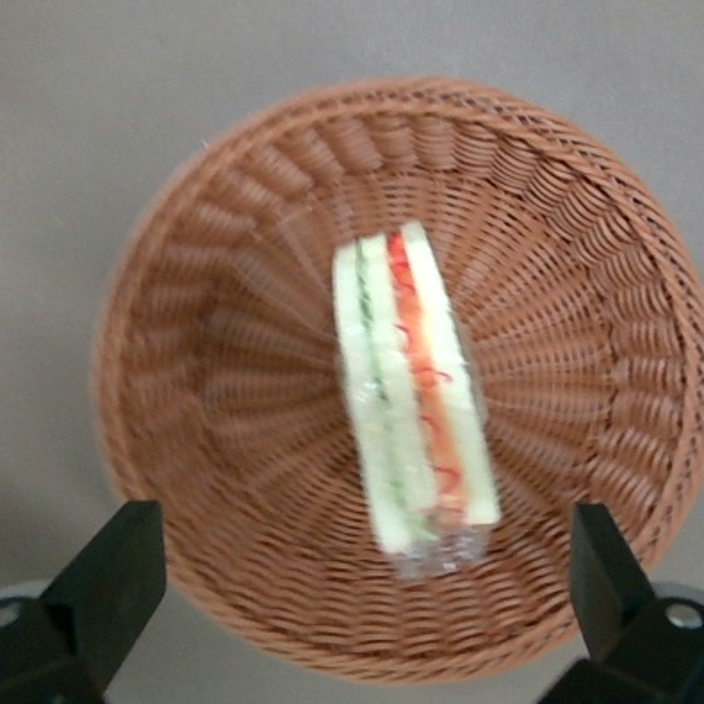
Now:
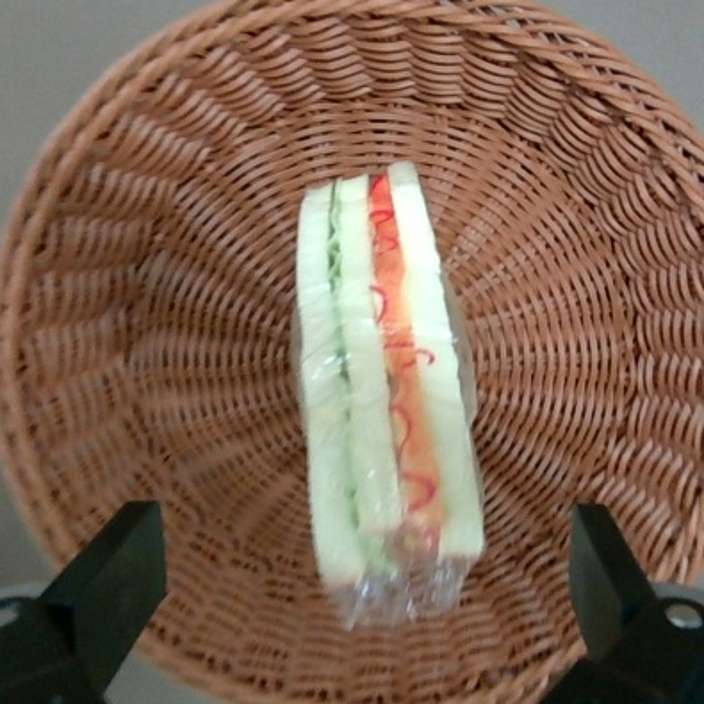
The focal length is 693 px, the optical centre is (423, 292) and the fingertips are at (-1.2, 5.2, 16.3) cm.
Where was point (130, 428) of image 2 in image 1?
[206, 450]
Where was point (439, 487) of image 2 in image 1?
[462, 475]
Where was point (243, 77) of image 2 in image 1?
[283, 167]
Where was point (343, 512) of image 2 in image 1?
[391, 498]
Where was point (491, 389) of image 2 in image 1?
[497, 396]
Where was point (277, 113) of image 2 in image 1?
[309, 189]
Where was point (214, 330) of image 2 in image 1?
[269, 366]
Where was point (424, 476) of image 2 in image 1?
[450, 468]
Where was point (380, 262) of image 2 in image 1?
[401, 306]
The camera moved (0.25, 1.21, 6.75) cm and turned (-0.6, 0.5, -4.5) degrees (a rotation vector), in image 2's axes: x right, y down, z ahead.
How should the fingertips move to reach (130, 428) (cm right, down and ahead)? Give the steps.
Match in image 1: (206, 450)
Lens distortion: small
Corrected for the turn = (206, 450) rotated by (0.6, -0.5, 4.5) degrees = (188, 425)
Parallax in x = 188 − 130 = 58 px
Pixels from centre = 188 − 423 = -235 px
Depth = (focal length × move right − pixels from centre × move ahead) ÷ parallax = (693 × 0.25 − (-235) × 6.75) ÷ 58 = (173.25 − (-1586.25)) ÷ 58 = 1759.5 ÷ 58 = 30.3 cm
Right of the camera = (x − centre x) × depth ÷ focal length = (130 − 423) × 30.3 ÷ 693 = -12.8 cm
Down from the camera = (y − centre y) × depth ÷ focal length = (428 − 292) × 30.3 ÷ 693 = 5.9 cm
Offset = (right, down, depth) − fingertips = (-12.8, 5.9, 30.3) − (-1.2, 5.2, 16.3) = (-11.6, 0.7, 14.0) cm
Between the fingers? no
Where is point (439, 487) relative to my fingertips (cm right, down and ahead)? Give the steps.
Match in image 1: (462, 475)
Lens distortion: small
Corrected for the turn = (462, 475) rotated by (0.6, -0.5, 4.5) degrees = (442, 469)
Parallax in y = 469 − 487 = -18 px
Pixels from centre = 469 − 292 = 177 px
Depth = (focal length × move down − pixels from centre × move ahead) ÷ parallax = (693 × 1.21 − 177 × 6.75) ÷ (-18) = (838.53 − 1194.75) ÷ (-18) = -356.22 ÷ (-18) = 19.8 cm
Right of the camera = (x − centre x) × depth ÷ focal length = (439 − 423) × 19.8 ÷ 693 = 0.5 cm
Down from the camera = (y − centre y) × depth ÷ focal length = (487 − 292) × 19.8 ÷ 693 = 5.6 cm
Offset = (right, down, depth) − fingertips = (0.5, 5.6, 19.8) − (-1.2, 5.2, 16.3) = (1.7, 0.4, 3.5) cm
Between the fingers? no
